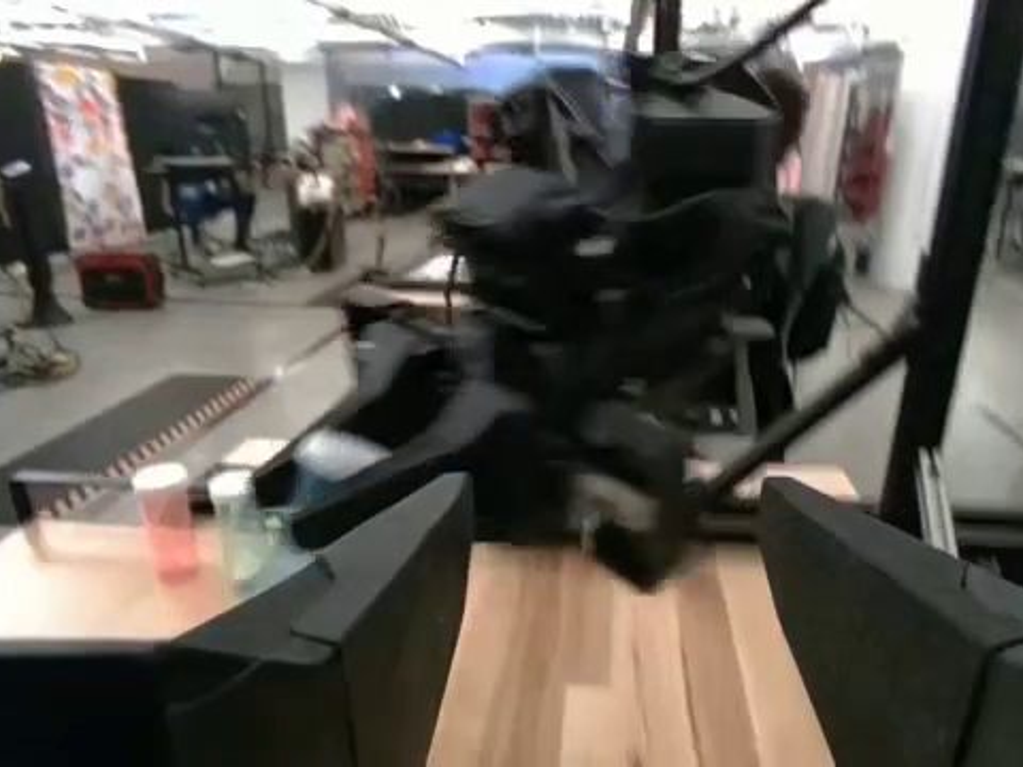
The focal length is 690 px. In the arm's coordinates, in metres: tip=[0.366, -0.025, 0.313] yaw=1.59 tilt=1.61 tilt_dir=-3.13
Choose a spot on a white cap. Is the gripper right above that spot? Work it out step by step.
White cap: at (158, 478)
Going straight down, the gripper lands: below the picture
Error right in the picture ≈ -0.233 m
Error up in the picture ≈ 0.246 m
Picture right, in the arm's axes = (cos(yaw), sin(yaw)) = (cos(1.59), sin(1.59)) = (-0.019, 1.000)
Picture up, in the arm's axes = (-sin(yaw), cos(yaw)) = (-1.000, -0.019)
Move = error right · picture right + error up · picture up = -0.233 · (-0.019, 1.000) + 0.246 · (-1.000, -0.019) = (-0.242, -0.238) m
Target = tip + move = (0.366, -0.025) + (-0.242, -0.238) = (0.124, -0.263) m
Length of the move = √((-0.242)² + (-0.238)²) = 0.339 m
Lined up (within 0.02 m)? 0.339 ≥ 0.02, so no
